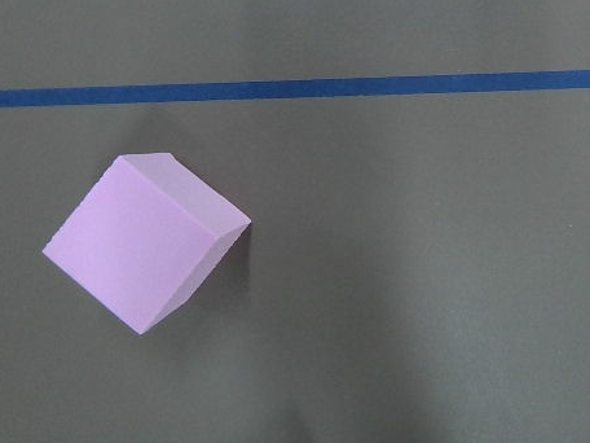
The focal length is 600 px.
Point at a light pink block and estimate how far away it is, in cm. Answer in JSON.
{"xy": [150, 229], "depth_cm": 28.3}
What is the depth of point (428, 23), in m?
0.34
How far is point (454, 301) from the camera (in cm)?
34.5
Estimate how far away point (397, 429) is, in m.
0.35
